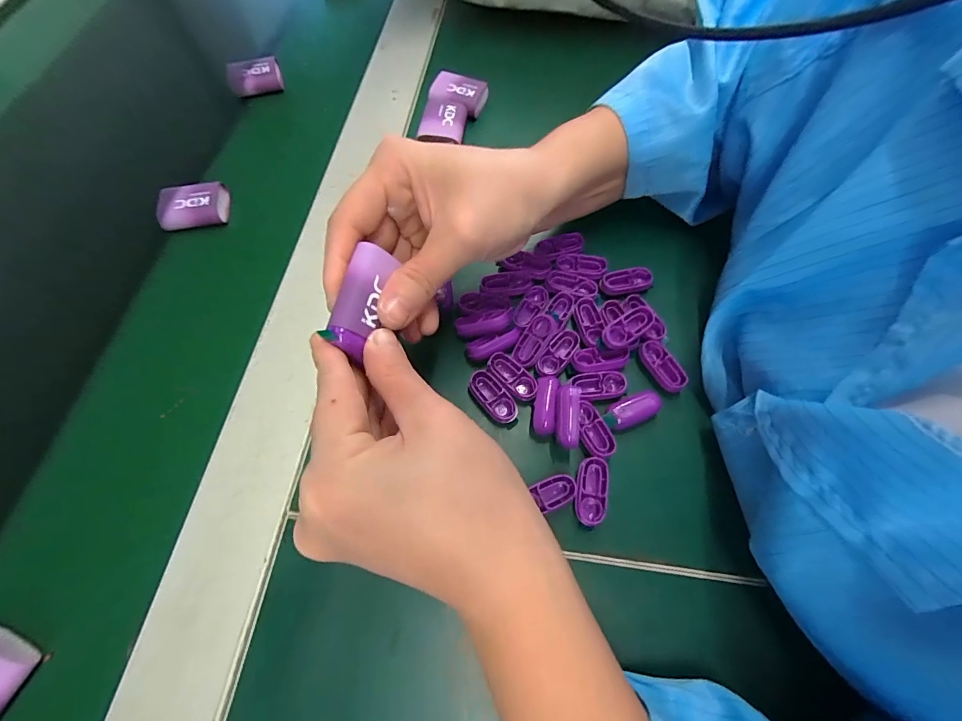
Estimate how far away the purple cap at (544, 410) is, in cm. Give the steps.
Endpoints: (549, 376), (541, 437)
True size ≈ 3.5 cm
Size in the image = √((549 − 541)² + (437 − 376)²) = 62 px
Focal length ≈ 410 px
Distance from the camera = focal length × true size / size in the image = 410 × 3.5 / 62 = 23.1 cm
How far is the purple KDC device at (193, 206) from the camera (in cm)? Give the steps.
Endpoints: (155, 211), (231, 201)
True size ≈ 5.5 cm
Size in the image = √((231 − 155)² + (211 − 201)²) = 77 px
Distance from the camera = focal length × true size / size in the image = 410 × 5.5 / 77 = 29.3 cm
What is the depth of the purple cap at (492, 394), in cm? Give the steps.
Endpoints: (472, 374), (514, 421)
True size ≈ 3.7 cm
Size in the image = √((514 − 472)² + (421 − 374)²) = 63 px
Distance from the camera = focal length × true size / size in the image = 410 × 3.7 / 63 = 24.1 cm
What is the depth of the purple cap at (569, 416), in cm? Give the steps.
Endpoints: (569, 383), (566, 449)
True size ≈ 3.6 cm
Size in the image = √((569 − 566)² + (449 − 383)²) = 66 px
Distance from the camera = focal length × true size / size in the image = 410 × 3.6 / 66 = 22.4 cm
